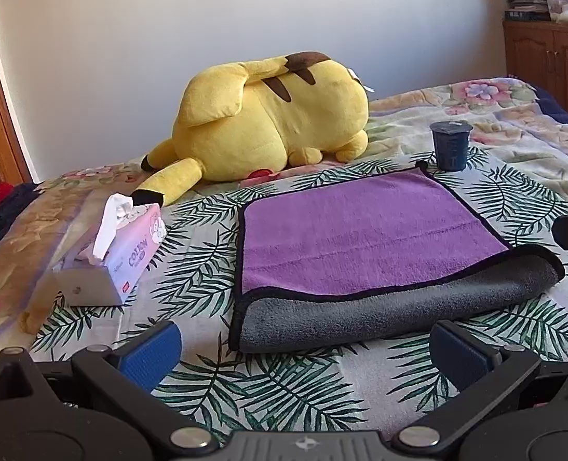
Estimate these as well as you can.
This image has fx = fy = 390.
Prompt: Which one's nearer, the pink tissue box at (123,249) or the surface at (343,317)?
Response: the surface at (343,317)

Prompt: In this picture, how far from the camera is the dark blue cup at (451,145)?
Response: 535 mm

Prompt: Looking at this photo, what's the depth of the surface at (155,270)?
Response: 461 mm

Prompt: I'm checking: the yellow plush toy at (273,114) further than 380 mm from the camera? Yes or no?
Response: yes

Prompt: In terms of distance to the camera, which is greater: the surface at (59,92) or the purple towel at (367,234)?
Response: the surface at (59,92)

